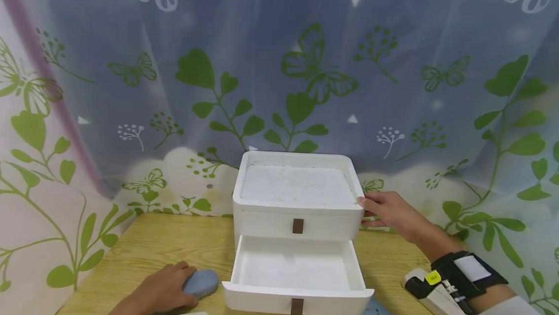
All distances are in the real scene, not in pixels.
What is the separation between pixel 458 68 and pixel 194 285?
2.343ft

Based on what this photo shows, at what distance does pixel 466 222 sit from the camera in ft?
2.13

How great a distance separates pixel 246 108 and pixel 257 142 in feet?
0.36

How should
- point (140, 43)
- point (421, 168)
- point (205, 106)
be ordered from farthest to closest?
point (421, 168), point (205, 106), point (140, 43)

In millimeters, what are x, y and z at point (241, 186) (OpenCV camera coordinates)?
(-82, 69, 532)

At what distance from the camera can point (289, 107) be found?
1.835 ft

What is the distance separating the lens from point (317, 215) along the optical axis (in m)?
0.49

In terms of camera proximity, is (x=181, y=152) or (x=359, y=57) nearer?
(x=359, y=57)

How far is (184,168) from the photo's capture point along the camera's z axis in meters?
0.66

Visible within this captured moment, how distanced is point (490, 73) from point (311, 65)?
1.076 ft

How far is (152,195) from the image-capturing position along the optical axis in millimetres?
743

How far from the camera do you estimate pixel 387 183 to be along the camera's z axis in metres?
0.65

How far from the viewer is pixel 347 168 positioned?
2.005 ft

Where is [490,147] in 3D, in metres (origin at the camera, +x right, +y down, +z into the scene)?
(0.469, -0.024, 0.563)

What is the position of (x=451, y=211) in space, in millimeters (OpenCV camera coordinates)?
(477, 166, 696)

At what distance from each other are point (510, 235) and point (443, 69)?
0.45 metres

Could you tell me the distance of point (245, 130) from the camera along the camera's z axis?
0.59 meters

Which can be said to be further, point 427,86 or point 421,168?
point 421,168

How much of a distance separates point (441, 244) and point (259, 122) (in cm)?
42.4

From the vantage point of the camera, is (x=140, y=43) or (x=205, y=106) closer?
(x=140, y=43)

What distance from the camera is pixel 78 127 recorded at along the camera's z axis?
0.54m

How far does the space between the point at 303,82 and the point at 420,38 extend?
22.1 cm

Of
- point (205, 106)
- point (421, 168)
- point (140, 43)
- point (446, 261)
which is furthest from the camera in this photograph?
point (421, 168)
